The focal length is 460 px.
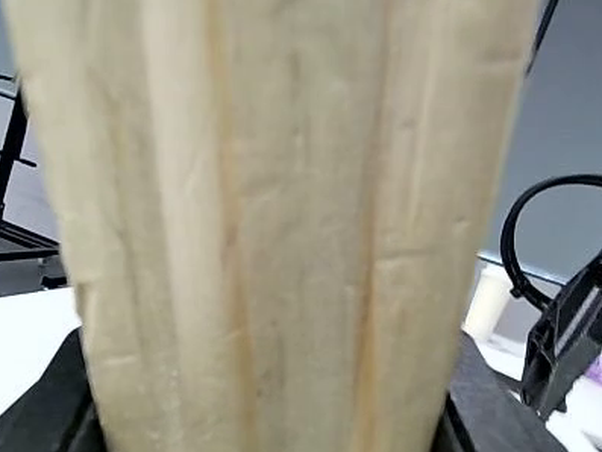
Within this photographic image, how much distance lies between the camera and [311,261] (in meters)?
0.050

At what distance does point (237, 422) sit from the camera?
0.177ft

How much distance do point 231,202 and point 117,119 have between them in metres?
0.014

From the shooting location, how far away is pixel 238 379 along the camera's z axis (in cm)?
5.3

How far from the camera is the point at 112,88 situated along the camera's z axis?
0.151 feet

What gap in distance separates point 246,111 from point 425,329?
0.105 feet

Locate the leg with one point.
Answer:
(266,207)

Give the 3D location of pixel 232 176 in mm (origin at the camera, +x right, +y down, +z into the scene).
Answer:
(-7, -5, 47)

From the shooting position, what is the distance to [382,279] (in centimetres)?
5.2

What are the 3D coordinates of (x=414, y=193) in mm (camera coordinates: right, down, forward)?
(12, -3, 50)

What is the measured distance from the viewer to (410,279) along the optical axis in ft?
0.173

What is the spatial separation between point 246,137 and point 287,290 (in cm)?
1.7

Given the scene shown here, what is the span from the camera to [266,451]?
55 mm

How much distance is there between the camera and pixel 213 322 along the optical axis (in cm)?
5.1
